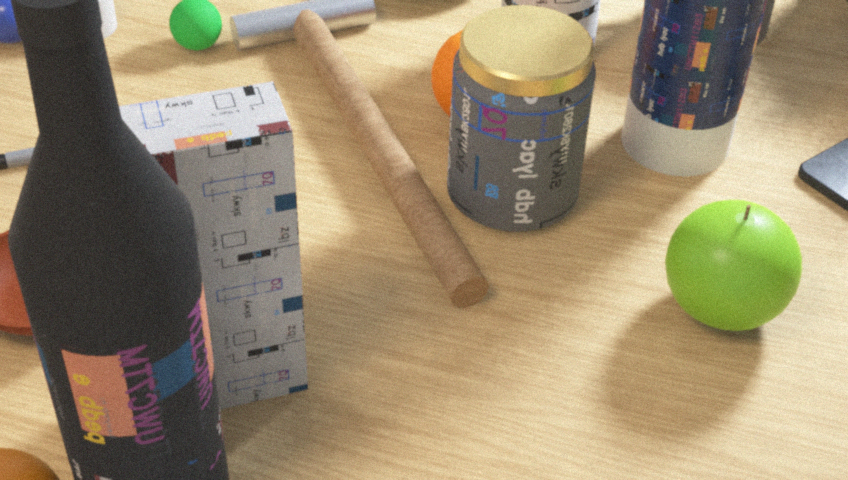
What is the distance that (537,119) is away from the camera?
0.722m

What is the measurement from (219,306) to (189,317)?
0.097 metres

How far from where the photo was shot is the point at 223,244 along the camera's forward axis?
0.596 m

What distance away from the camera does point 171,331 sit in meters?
0.518

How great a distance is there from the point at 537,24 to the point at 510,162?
0.087 metres

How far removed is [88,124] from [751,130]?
55.6 cm

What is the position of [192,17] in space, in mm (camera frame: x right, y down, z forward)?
(-172, -165, 905)

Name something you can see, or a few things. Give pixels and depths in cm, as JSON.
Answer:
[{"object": "bottle", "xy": [110, 270], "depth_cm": 48.2}, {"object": "jar", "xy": [519, 117], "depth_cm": 72.1}]

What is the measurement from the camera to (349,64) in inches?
34.97

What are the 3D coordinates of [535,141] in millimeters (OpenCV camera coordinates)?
(67, -59, 733)

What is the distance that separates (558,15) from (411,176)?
13.9 centimetres

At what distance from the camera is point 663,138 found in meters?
0.820

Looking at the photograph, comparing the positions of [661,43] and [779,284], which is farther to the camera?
[661,43]

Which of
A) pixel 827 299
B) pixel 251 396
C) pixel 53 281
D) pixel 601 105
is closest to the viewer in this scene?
pixel 53 281

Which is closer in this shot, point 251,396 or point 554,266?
point 251,396

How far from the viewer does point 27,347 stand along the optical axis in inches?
27.83

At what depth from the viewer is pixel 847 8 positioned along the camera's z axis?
1003 mm

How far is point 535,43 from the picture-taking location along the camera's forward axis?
0.733 m
